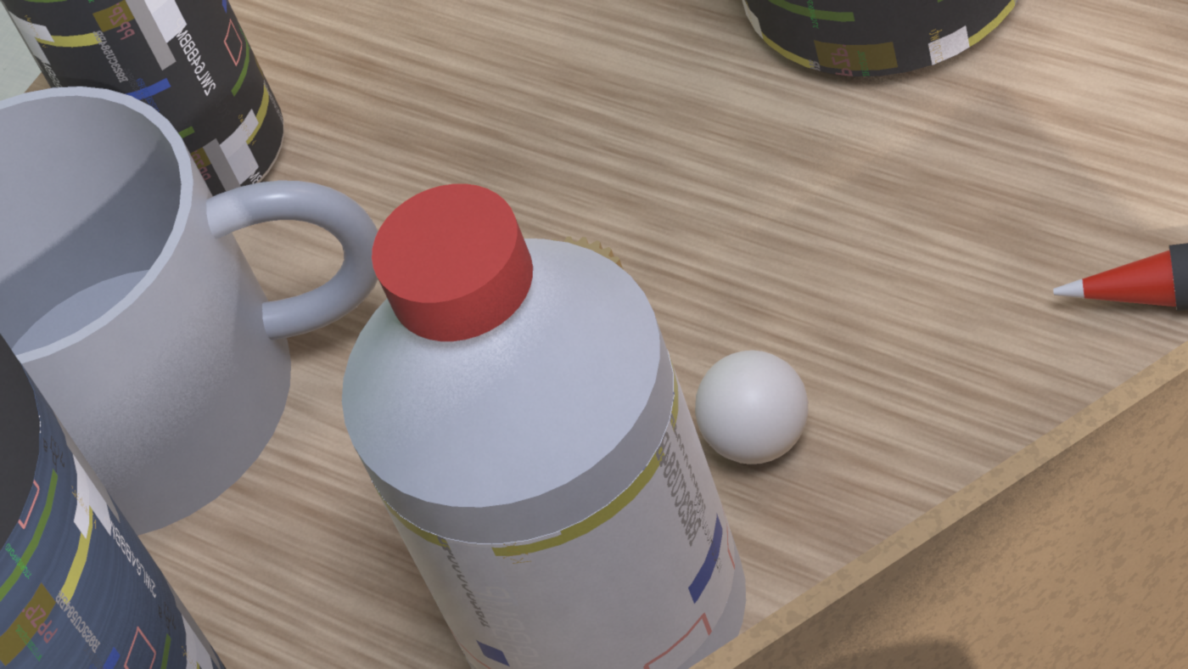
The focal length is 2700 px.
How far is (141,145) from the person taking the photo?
2.267 feet

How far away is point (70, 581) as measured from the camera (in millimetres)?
522

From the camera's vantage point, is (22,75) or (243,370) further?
(22,75)

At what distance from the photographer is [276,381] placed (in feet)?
2.300

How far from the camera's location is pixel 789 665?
49.9 cm

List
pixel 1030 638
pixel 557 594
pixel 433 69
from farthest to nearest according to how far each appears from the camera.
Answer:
pixel 433 69, pixel 557 594, pixel 1030 638

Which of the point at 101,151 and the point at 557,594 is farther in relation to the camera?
the point at 101,151

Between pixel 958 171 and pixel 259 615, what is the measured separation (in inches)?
8.35

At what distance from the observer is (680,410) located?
0.580 m

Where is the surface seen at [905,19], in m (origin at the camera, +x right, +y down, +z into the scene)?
(0.081, -0.082, 0.703)

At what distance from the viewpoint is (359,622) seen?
0.661 meters

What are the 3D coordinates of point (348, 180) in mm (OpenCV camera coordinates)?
(-68, -43, 749)

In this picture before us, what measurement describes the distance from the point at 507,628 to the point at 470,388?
2.84 inches

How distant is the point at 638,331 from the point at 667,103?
0.618ft

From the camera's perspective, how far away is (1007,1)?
71.9 centimetres

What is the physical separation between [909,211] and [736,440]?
9.1 centimetres

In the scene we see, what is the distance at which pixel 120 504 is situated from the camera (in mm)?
681

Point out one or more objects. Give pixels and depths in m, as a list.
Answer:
- bottle [537,446]: 0.547 m
